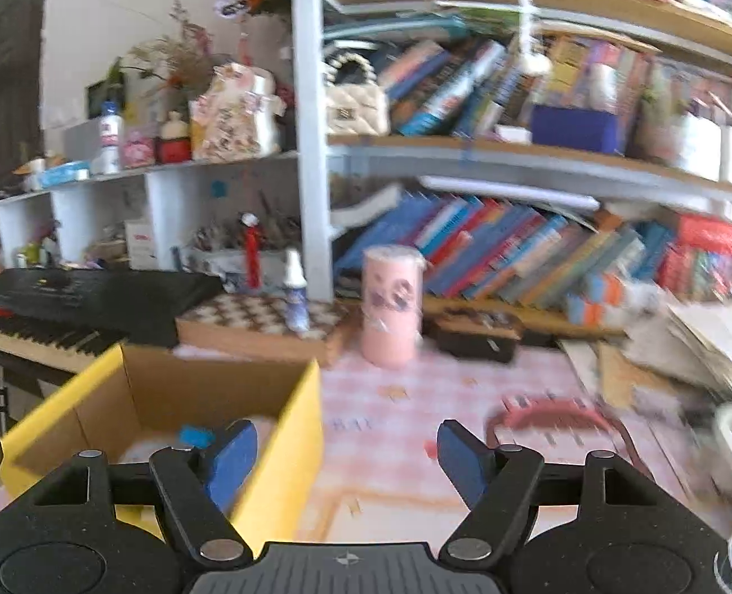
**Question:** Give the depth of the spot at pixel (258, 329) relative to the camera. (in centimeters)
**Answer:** 60.4 centimeters.

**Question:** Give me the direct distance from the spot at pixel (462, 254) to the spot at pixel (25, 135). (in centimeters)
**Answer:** 160.7 centimeters.

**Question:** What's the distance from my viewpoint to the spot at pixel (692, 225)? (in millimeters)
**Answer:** 599 millimeters.

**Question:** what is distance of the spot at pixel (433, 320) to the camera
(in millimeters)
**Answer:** 631 millimeters.

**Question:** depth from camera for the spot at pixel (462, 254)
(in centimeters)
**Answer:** 71.5 centimeters.

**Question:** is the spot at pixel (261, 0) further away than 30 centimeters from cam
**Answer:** Yes.

